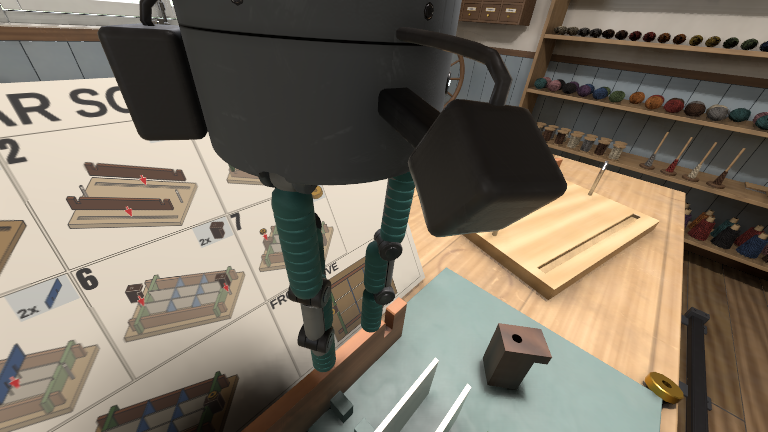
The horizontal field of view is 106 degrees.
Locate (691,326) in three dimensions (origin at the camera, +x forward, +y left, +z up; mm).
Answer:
(1408, -1488, -535)

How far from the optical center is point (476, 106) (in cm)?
6.0

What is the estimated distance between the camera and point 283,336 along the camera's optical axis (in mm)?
281

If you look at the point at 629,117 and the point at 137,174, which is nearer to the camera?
the point at 137,174

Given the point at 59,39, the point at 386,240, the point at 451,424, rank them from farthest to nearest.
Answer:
the point at 59,39, the point at 451,424, the point at 386,240

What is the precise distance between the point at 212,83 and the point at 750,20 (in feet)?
8.41

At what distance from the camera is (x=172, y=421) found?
0.22m

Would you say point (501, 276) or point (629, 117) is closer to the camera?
point (501, 276)

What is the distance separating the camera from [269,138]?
0.294 feet

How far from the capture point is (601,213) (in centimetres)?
58.3

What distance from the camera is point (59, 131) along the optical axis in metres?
0.19

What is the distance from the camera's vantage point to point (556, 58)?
2080 millimetres

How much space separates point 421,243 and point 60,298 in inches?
16.36

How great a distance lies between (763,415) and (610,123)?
65.75 inches

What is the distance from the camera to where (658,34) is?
5.619 feet

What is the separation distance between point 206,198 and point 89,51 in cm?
157.2

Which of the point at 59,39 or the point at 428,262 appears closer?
the point at 428,262

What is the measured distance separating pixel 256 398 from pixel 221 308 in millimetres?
90

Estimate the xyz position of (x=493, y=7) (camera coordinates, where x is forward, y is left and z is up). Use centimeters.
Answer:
(205.5, -77.4, 147.3)

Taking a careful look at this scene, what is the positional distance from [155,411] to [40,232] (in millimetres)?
145

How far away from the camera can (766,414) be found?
1.12m

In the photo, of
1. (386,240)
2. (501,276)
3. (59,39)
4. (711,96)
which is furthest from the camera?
(711,96)

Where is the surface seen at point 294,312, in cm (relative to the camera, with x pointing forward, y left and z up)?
(29.0, 8.9, -9.6)
